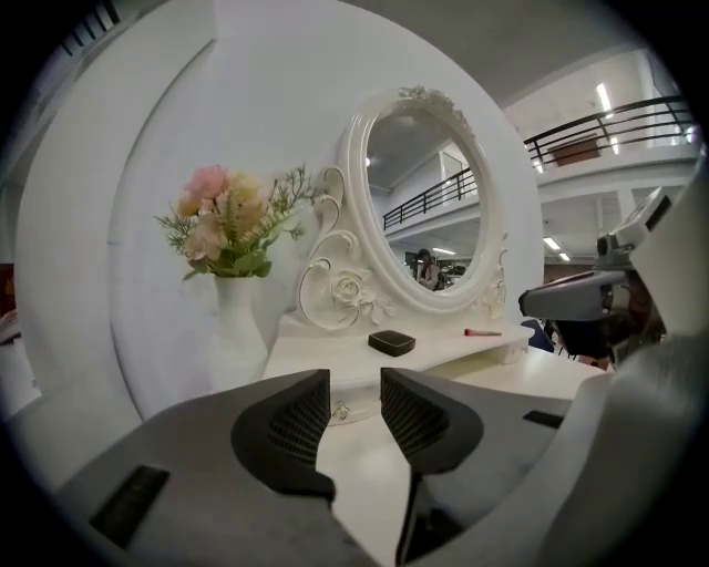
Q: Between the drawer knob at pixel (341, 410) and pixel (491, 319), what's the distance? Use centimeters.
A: 55.1
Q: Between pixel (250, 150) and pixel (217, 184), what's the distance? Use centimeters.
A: 26.6
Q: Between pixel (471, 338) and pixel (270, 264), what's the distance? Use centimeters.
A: 45.6
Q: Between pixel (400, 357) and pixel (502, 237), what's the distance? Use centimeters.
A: 55.6
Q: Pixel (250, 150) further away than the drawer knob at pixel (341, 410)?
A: Yep
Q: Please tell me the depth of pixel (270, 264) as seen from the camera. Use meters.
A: 0.256
